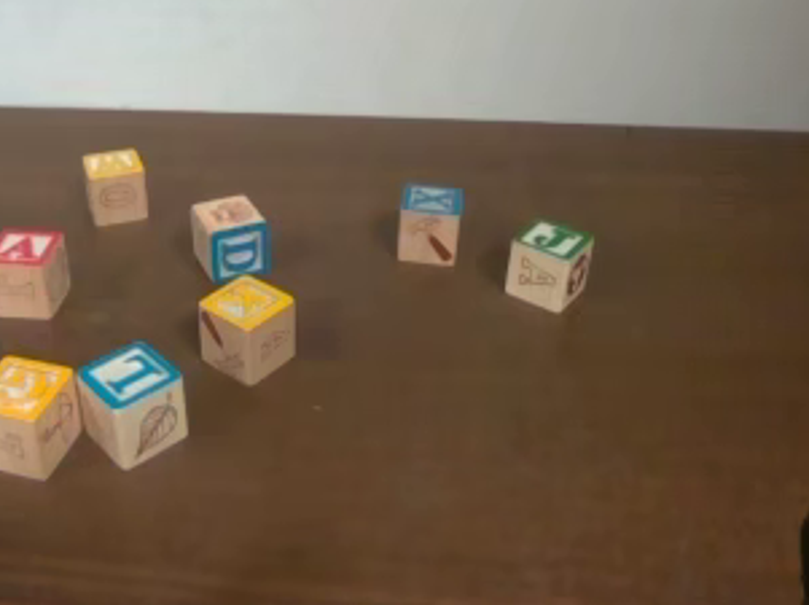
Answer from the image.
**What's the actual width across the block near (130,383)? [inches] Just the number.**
1.7

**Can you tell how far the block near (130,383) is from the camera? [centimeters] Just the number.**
33.1

